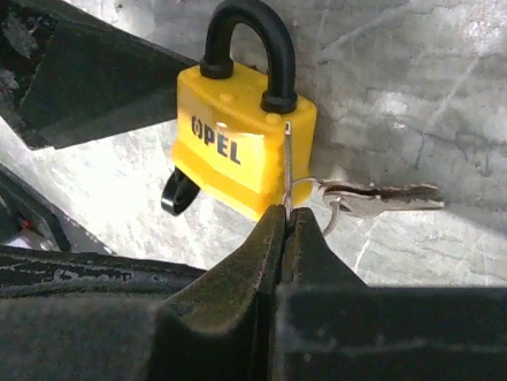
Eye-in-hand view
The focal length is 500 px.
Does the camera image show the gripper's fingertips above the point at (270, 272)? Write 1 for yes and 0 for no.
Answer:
1
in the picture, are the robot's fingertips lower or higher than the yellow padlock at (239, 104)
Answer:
lower
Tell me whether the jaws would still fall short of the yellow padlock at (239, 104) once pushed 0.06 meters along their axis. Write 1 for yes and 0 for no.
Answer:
0
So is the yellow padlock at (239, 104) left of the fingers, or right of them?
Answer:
left
